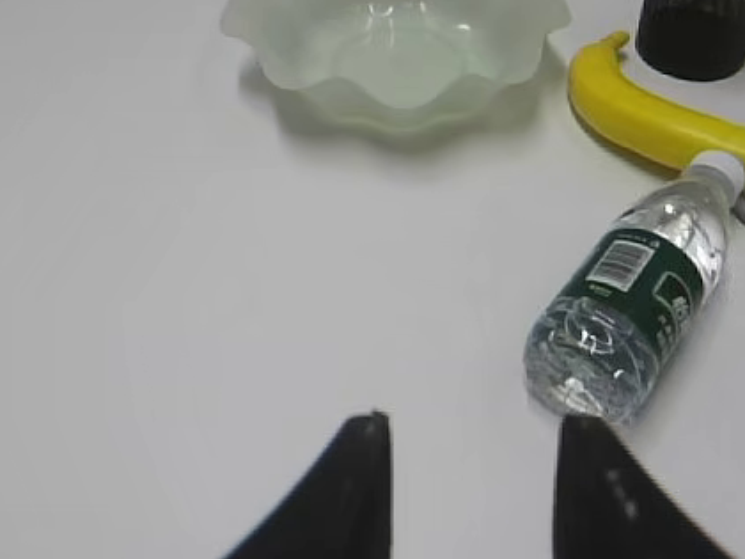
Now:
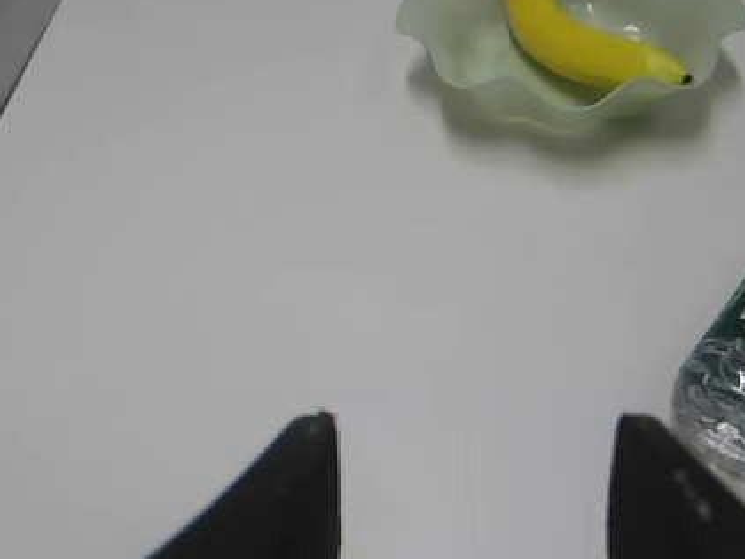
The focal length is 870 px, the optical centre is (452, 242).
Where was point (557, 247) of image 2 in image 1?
[398, 244]
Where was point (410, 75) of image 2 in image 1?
[242, 78]
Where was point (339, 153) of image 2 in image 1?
[168, 160]
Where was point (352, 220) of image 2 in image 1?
[184, 229]
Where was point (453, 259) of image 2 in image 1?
[292, 263]
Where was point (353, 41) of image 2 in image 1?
[180, 45]
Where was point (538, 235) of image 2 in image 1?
[378, 233]
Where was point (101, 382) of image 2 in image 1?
out of view
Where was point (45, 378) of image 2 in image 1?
out of view
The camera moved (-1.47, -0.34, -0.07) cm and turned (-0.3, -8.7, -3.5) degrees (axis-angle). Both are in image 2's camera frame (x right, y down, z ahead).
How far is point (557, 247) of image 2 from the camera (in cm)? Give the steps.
Match in image 1: (398, 244)
Lens distortion: small
With the camera's turn undone = (398, 244) rotated by (0.3, 8.7, 3.5) degrees = (530, 240)
Disparity in x = 530 − 557 = -27 px
Pixels from centre = 530 − 452 = 78 px
Depth = (focal length × move right − pixels from centre × move ahead) ÷ disparity = (870 × (-1.47) − 78 × (-0.07)) ÷ (-27) = (-1278.9 − (-5.46)) ÷ (-27) = -1273.44 ÷ (-27) = 47.2 cm
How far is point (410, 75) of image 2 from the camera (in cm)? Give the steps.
Match in image 1: (242, 78)
Lens distortion: small
With the camera's turn undone = (242, 78) rotated by (0.3, 8.7, 3.5) degrees = (388, 69)
Disparity in x = 388 − 410 = -22 px
Pixels from centre = 388 − 452 = -64 px
Depth = (focal length × move right − pixels from centre × move ahead) ÷ disparity = (870 × (-1.47) − (-64) × (-0.07)) ÷ (-22) = (-1278.9 − 4.48) ÷ (-22) = -1283.38 ÷ (-22) = 58.3 cm
